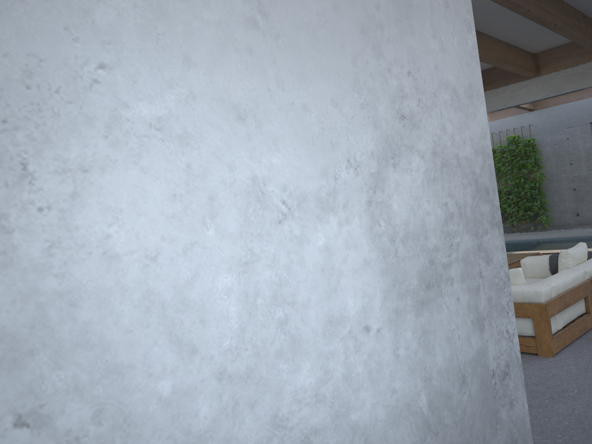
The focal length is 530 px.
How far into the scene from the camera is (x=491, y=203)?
1793 millimetres

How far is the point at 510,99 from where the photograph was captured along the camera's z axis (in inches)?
375

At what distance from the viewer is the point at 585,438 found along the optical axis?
2.77 meters

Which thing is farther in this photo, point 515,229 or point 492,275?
point 515,229

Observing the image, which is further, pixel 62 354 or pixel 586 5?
pixel 586 5

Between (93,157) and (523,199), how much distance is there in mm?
14280

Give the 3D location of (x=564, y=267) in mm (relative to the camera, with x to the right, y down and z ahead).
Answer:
(2572, 437, 5050)

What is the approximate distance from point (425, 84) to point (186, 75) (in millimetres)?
834

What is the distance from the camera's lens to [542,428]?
294 centimetres

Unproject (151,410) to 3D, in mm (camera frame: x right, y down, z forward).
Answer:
(-251, 328, 917)

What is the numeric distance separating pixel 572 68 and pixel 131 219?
31.2ft

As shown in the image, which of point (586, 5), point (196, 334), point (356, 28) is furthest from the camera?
point (586, 5)

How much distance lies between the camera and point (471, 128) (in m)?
1.74

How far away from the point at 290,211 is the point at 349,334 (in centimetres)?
34

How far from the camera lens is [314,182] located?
4.04ft

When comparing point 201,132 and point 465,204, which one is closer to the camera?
point 201,132

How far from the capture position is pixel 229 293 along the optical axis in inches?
41.1

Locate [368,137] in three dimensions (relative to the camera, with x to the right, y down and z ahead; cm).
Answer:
(19, -22, 138)

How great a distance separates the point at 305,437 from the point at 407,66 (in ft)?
3.41

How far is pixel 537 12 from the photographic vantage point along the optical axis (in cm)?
639

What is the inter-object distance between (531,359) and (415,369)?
3.13m

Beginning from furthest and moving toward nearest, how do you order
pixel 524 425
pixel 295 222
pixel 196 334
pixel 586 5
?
pixel 586 5 > pixel 524 425 > pixel 295 222 > pixel 196 334

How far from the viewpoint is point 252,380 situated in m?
1.07
